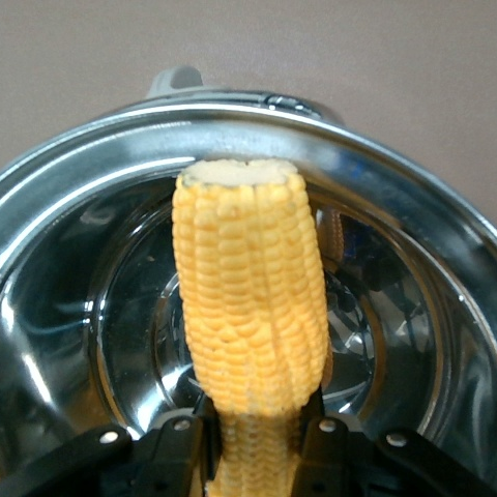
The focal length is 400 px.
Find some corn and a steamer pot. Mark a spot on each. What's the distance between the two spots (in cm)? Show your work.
Corn: pixel (245, 247), depth ≈ 12.1 cm
Steamer pot: pixel (452, 349), depth ≈ 18.5 cm
Gap across the image ≈ 10.0 cm
Depth gap = 18.5 − 12.1 = 6.4 cm
Straight-line distance = √(gap across the image² + depth gap²) = √(10.0² + 6.4²) = 11.9 cm
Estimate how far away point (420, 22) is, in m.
0.222
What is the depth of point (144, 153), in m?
0.138
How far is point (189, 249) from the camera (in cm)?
12.1
